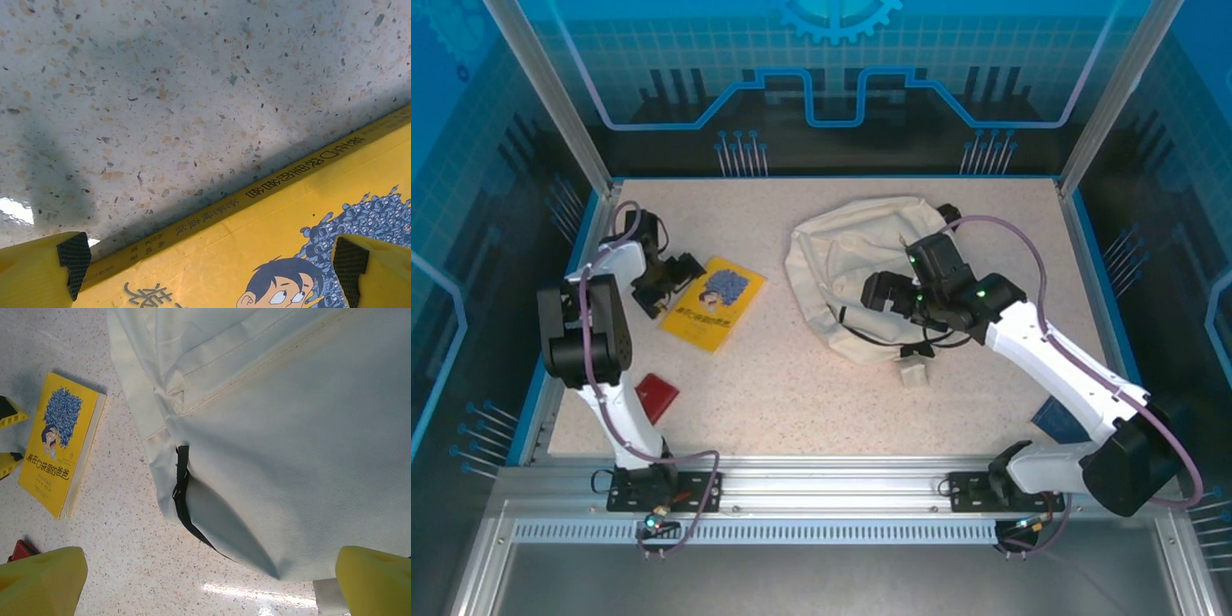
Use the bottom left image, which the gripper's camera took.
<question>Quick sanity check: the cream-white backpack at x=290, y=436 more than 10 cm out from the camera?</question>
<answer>Yep.</answer>
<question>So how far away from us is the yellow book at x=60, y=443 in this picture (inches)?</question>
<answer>16.1 in.</answer>
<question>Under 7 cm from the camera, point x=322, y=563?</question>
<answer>Nope.</answer>
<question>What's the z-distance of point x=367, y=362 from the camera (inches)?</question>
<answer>7.1 in.</answer>
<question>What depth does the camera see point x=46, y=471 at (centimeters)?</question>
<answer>42.3 cm.</answer>
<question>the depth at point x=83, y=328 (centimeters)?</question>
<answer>41.1 cm.</answer>
